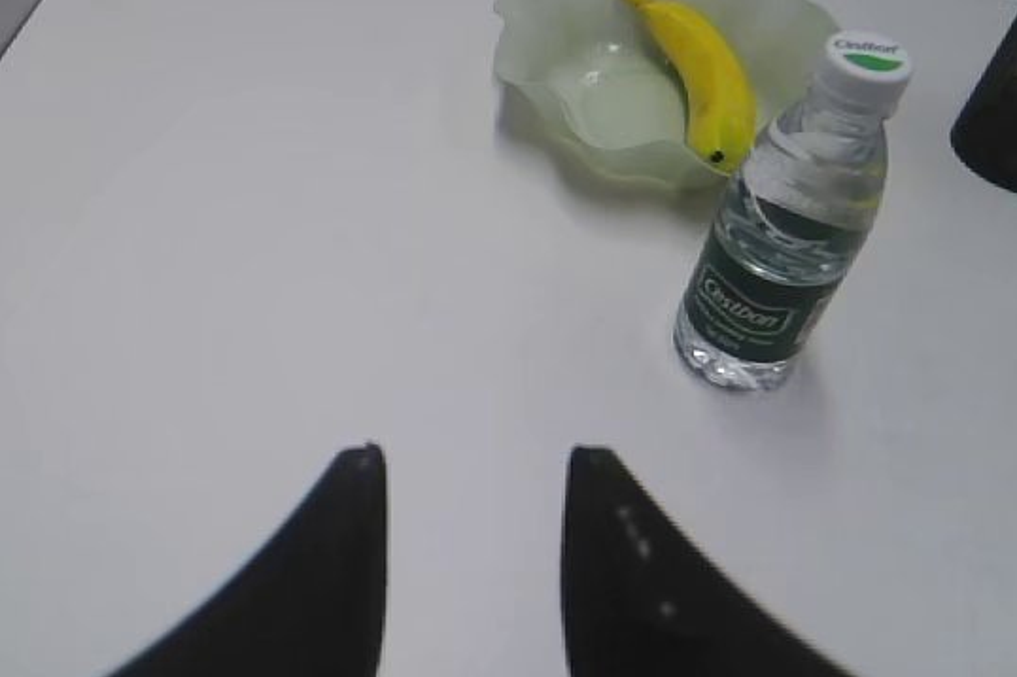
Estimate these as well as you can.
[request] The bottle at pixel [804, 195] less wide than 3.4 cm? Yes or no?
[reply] No.
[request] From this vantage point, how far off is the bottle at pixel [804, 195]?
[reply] 35.4 cm.
